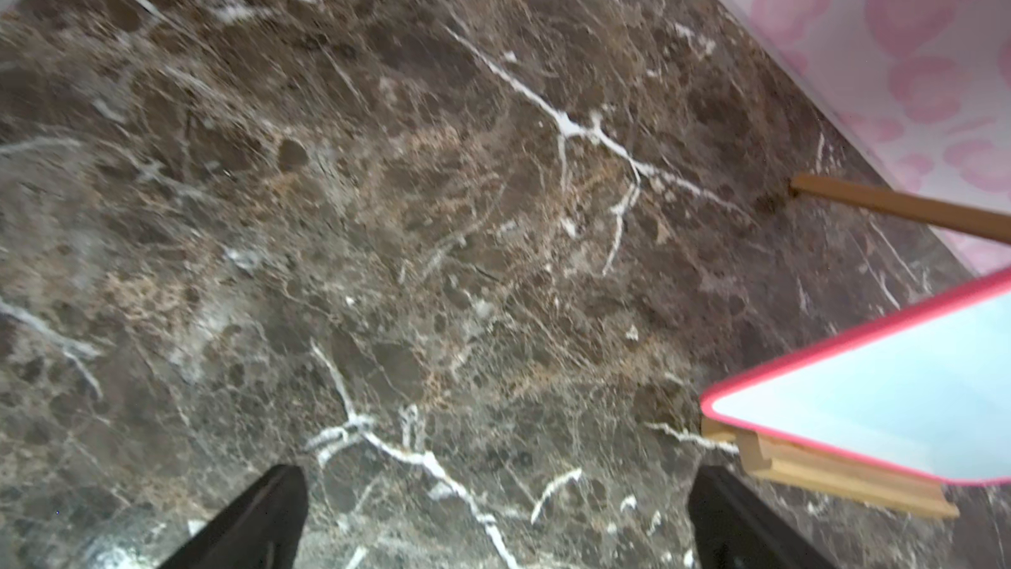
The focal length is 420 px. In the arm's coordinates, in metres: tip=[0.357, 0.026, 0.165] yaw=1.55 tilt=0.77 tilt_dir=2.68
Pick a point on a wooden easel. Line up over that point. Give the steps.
Wooden easel: at (782, 461)
Spot straight below the gripper: (391, 403)
Error right in the picture ≈ 0.218 m
Error up in the picture ≈ -0.035 m
Picture right, in the arm's axes = (cos(yaw), sin(yaw)) = (cos(1.55), sin(1.55)) = (0.021, 1.000)
Picture up, in the arm's axes = (-sin(yaw), cos(yaw)) = (-1.000, 0.021)
Move = error right × picture right + error up × picture up = 0.218 × (0.021, 1.000) + (-0.035) × (-1.000, 0.021) = (0.040, 0.217) m
New position = tip + move = (0.357, 0.026) + (0.040, 0.217) = (0.397, 0.243) m
Distance to move = √(0.040² + 0.217²) = 0.221 m
Lined up to begin with (within 0.02 m)? 0.221 ≥ 0.02, so no
